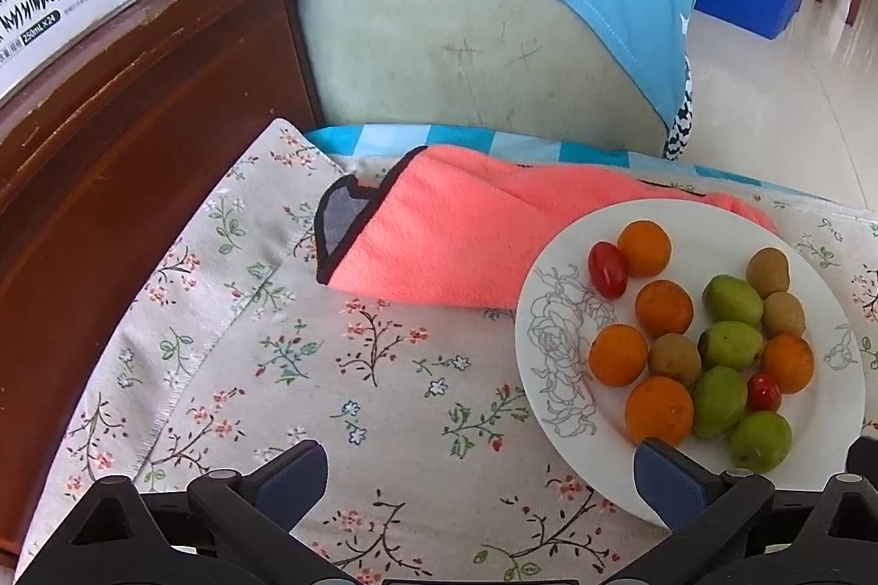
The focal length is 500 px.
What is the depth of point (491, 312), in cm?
28.5
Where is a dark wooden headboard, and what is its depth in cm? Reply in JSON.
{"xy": [68, 197], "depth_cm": 19.9}
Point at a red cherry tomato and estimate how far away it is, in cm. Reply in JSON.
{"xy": [606, 264], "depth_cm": 26.1}
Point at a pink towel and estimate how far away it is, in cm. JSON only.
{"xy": [456, 224], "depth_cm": 29.0}
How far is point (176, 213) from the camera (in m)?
0.289
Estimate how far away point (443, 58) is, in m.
0.367
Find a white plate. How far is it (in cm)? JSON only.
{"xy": [561, 312], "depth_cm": 26.0}
